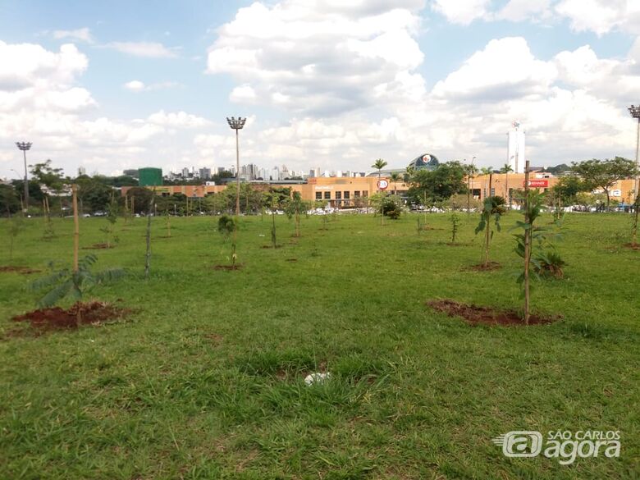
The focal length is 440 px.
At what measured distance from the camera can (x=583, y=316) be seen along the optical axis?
620cm

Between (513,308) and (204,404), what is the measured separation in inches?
197

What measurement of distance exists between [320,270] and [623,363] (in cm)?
678

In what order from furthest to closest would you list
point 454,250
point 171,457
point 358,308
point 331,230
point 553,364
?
point 331,230 > point 454,250 > point 358,308 > point 553,364 > point 171,457

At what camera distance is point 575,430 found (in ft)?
10.8

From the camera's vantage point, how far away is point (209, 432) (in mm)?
3340

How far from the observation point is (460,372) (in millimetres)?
4320

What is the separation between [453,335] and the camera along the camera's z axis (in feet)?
18.0

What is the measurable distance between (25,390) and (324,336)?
3080mm

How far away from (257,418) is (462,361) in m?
2.26

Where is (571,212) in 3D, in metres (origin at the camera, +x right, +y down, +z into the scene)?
(21.68, -2.33, 37.84)

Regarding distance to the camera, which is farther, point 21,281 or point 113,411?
point 21,281

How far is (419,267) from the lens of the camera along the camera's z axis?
1088 centimetres

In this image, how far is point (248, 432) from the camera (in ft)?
11.0

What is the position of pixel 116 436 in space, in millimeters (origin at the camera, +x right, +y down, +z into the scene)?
(-1527, 1469, 3289)

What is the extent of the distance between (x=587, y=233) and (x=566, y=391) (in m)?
16.6

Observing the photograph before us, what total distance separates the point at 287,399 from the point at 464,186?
5591cm

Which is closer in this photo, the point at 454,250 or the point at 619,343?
the point at 619,343

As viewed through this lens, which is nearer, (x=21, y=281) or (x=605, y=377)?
(x=605, y=377)

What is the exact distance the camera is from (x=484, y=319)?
6.13 meters

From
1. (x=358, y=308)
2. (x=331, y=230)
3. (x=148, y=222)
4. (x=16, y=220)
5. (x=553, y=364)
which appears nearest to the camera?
(x=553, y=364)

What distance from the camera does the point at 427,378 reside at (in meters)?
4.17

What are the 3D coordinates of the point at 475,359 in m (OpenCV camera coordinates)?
(1.64, 1.26, 4.63)
